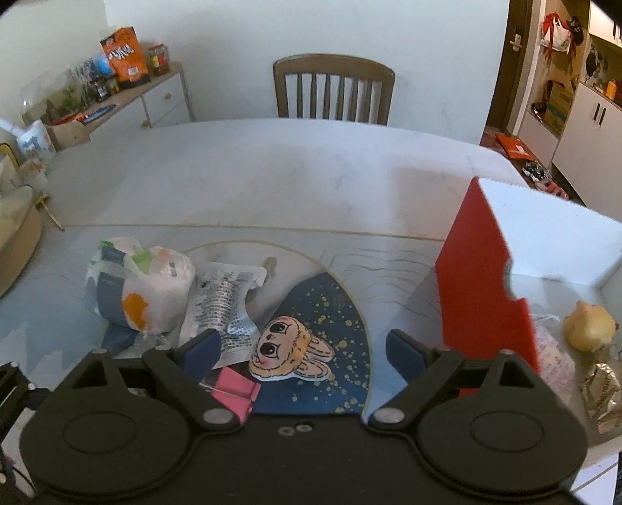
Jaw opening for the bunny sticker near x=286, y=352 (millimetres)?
59
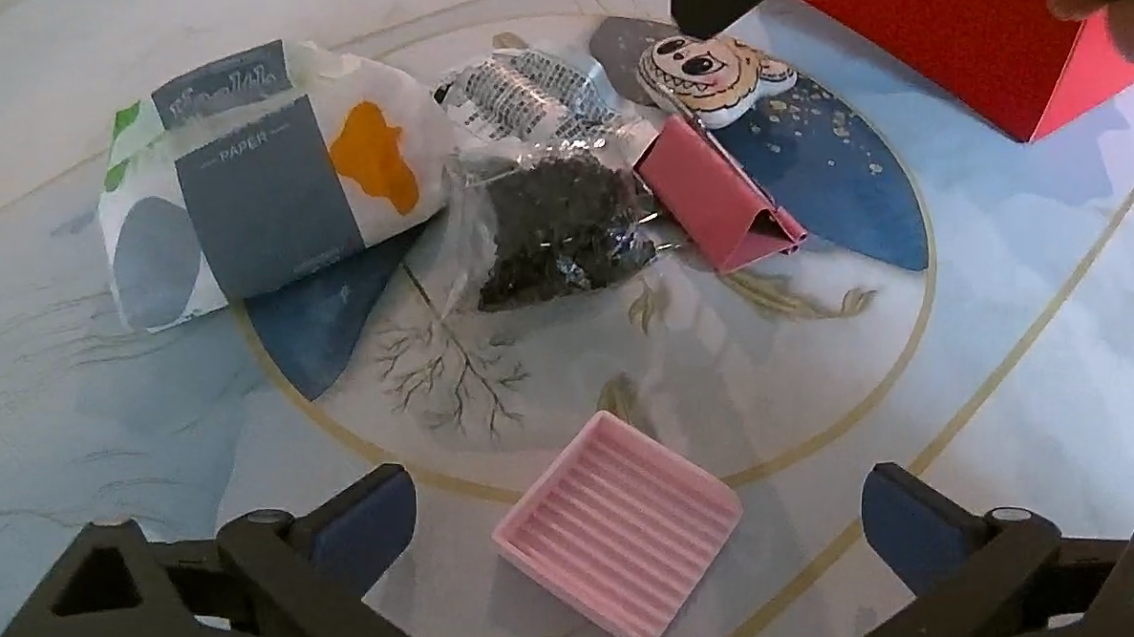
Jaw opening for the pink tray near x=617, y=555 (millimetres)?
44
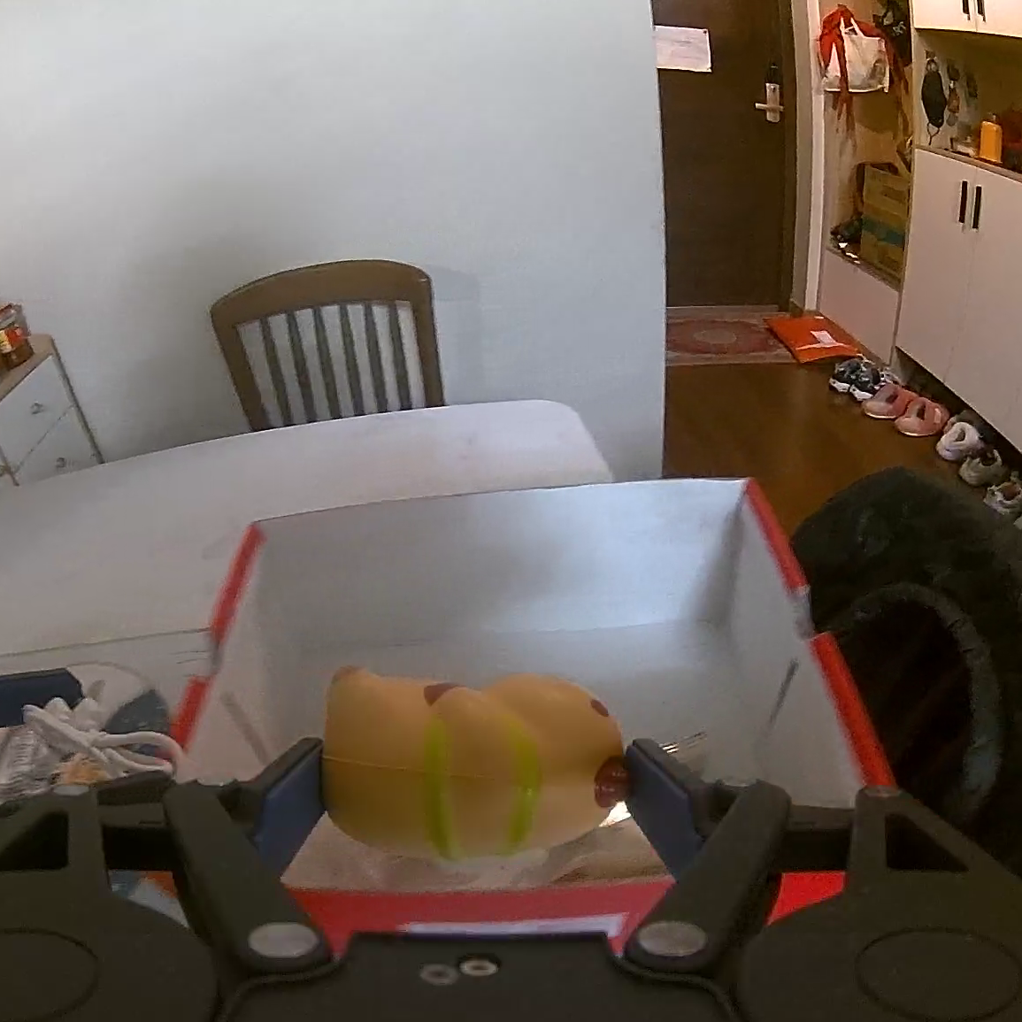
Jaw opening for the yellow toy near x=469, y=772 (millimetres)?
34
